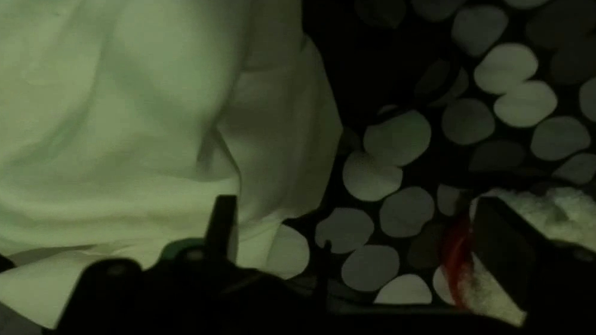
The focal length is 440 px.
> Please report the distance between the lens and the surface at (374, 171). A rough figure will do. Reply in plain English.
364 millimetres, roughly.
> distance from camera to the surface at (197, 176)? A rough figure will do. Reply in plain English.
That's 278 millimetres.
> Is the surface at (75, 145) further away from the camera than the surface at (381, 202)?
no
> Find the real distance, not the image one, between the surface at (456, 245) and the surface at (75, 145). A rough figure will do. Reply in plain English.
It's about 313 millimetres.
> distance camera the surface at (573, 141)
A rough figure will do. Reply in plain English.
About 358 millimetres from the camera.
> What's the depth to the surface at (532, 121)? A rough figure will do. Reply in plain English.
350 millimetres, roughly.
